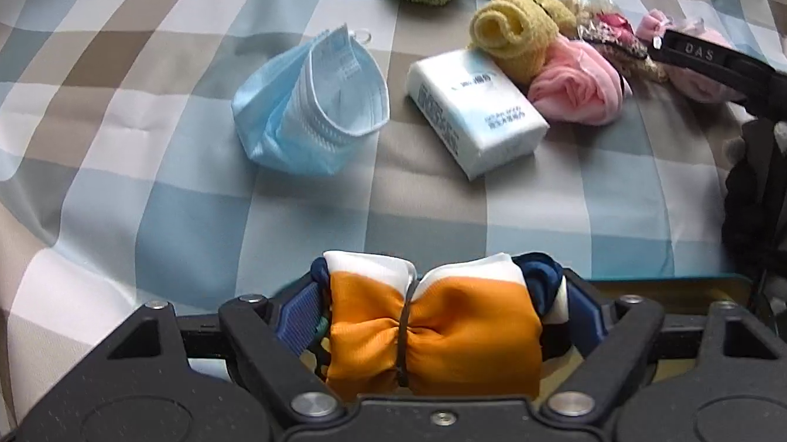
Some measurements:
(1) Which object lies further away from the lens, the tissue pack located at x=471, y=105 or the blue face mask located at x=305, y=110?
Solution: The tissue pack is the more distant one.
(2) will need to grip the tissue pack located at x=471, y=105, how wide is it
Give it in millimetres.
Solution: Roughly 55 mm.
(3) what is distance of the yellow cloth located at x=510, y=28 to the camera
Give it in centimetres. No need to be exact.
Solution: It's roughly 25 cm from the lens.
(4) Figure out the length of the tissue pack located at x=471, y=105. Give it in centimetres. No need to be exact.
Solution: Looks like 8 cm.
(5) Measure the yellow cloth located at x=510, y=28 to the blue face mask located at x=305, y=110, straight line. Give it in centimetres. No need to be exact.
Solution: I'd say 13 cm.
